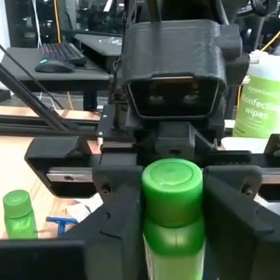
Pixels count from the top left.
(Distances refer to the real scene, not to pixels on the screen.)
the point at (264, 230) → the point at (154, 63) length: 0.085 m.
distance camera to the point at (264, 230): 0.059 m.
est. distance the point at (39, 22) to the point at (35, 170): 3.546 m.
the point at (92, 138) distance from the point at (150, 200): 0.489 m.
the point at (35, 170) depth: 0.160 m.
lens-to-point at (92, 138) distance: 0.565 m.
the point at (150, 200) observed depth: 0.089 m.
